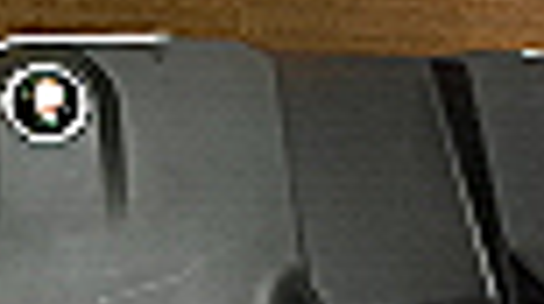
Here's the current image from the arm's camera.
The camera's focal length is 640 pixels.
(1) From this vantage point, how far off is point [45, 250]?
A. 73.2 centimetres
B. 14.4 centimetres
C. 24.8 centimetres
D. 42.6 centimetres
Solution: D.
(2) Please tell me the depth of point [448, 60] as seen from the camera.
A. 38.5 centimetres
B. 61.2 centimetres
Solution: B.
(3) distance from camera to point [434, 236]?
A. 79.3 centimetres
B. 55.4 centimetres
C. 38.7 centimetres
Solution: B.
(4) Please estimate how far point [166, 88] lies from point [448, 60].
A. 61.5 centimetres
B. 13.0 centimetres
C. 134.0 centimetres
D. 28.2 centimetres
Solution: D.
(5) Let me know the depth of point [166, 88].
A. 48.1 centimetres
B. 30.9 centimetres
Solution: A.
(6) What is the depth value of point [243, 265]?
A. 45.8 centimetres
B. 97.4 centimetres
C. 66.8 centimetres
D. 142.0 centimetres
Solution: A.
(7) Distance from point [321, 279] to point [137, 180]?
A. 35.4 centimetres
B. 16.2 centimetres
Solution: B.
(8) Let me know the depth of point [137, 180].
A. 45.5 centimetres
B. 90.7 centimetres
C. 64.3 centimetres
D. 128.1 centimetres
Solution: A.
